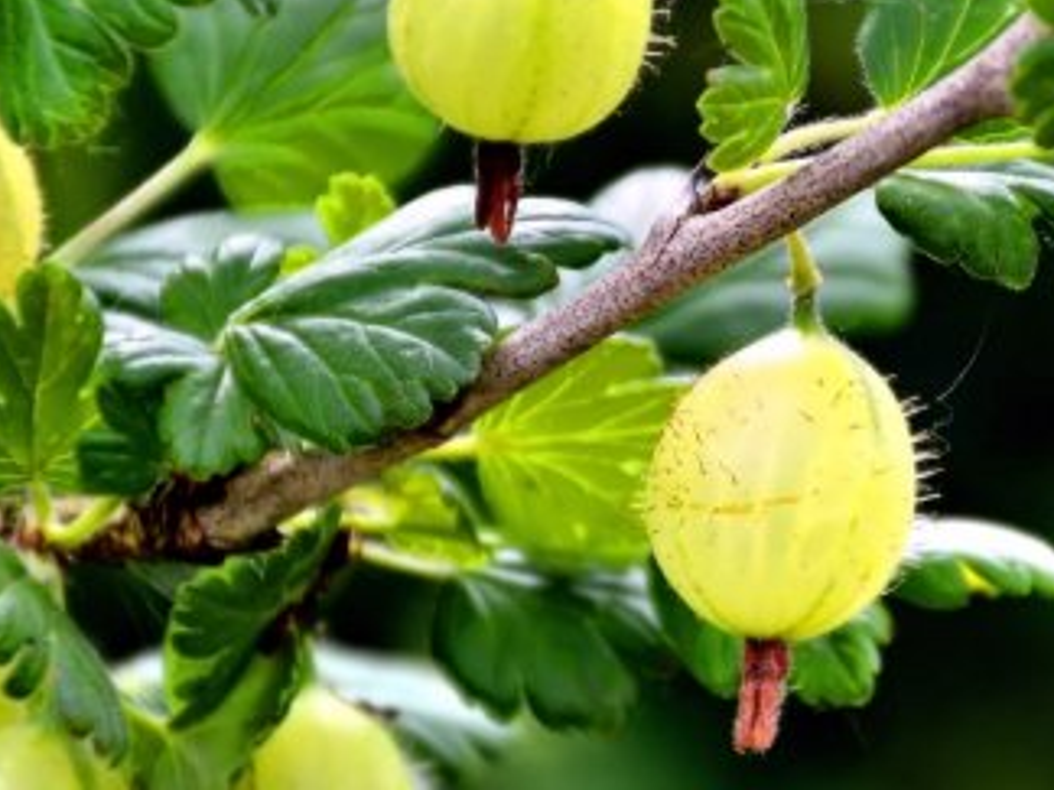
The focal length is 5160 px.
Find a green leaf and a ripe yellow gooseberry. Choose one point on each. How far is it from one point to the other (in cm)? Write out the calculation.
Green leaf: at (339, 326), depth ≈ 37.2 cm
Ripe yellow gooseberry: at (779, 495), depth ≈ 35.3 cm
Gap in the image plane ≈ 3.4 cm
Depth gap = 37.2 − 35.3 = 1.9 cm
Total distance = √(gap in the image plane² + depth gap²) = √(3.4² + 1.9²) = 3.9 cm
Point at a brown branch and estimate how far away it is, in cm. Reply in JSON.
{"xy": [587, 313], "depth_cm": 35.3}
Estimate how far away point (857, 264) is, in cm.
49.3
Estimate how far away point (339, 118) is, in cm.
45.7
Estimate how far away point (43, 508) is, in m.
0.397
